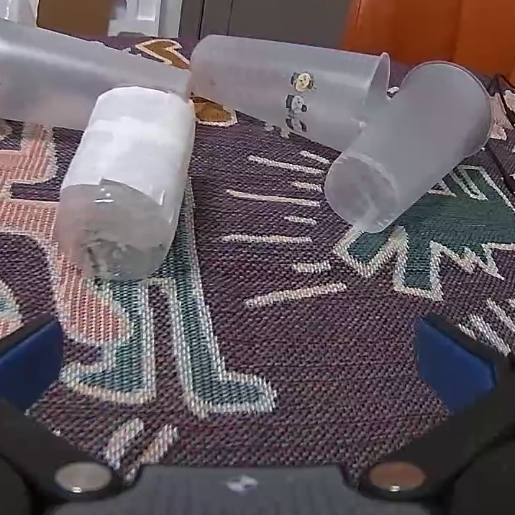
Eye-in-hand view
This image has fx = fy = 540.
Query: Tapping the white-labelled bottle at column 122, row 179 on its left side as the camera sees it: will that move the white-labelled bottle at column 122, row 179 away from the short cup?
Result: No.
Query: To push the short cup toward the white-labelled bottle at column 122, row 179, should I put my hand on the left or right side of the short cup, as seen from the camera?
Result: Right.
